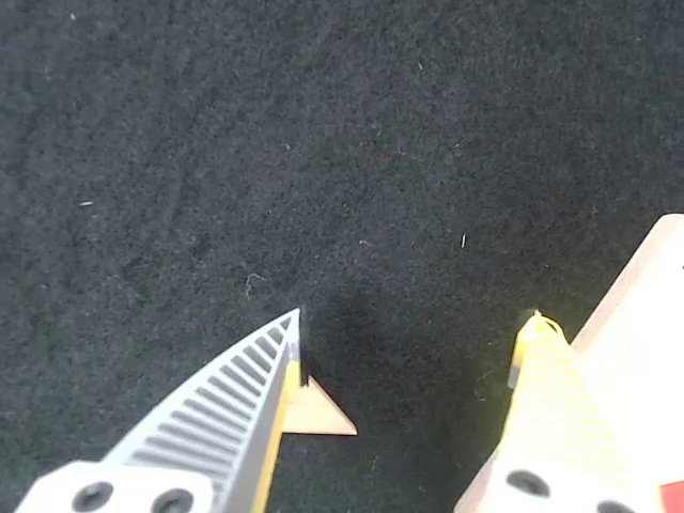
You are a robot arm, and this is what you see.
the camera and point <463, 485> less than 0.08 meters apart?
no
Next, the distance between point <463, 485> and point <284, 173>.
approx. 0.113 meters
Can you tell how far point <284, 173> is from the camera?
approx. 0.146 meters
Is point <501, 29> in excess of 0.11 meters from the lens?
yes
